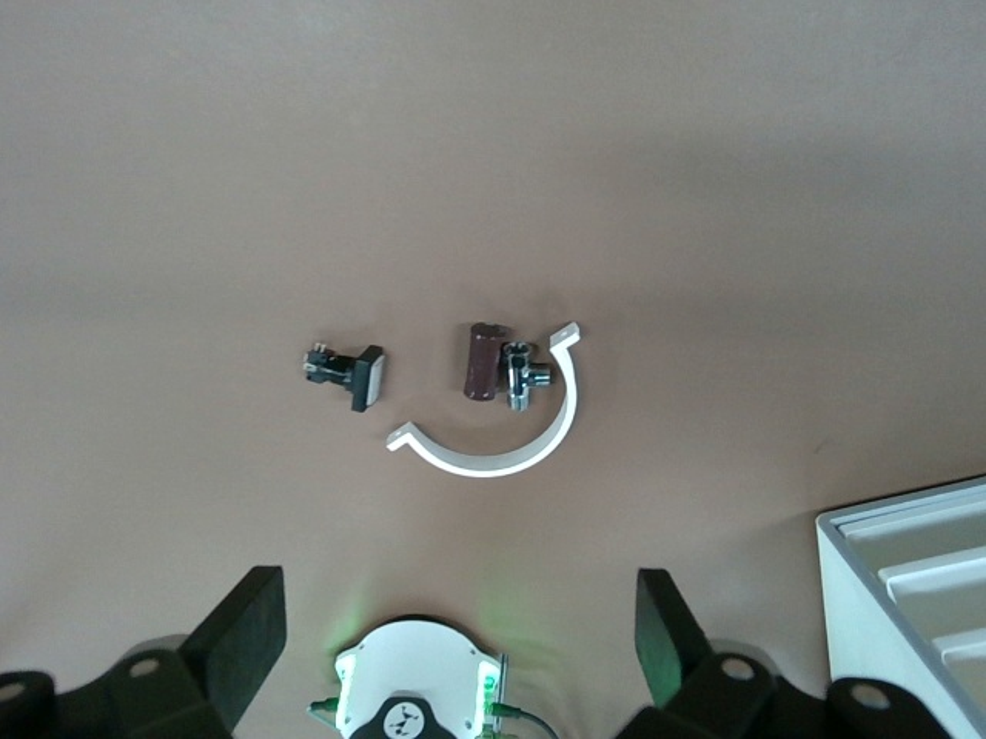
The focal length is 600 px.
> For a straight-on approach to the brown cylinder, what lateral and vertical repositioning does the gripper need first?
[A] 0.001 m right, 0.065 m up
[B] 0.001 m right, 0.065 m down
[A]
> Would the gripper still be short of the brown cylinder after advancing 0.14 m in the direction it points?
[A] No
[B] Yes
[B]
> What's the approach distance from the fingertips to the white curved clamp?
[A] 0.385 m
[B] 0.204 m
[A]
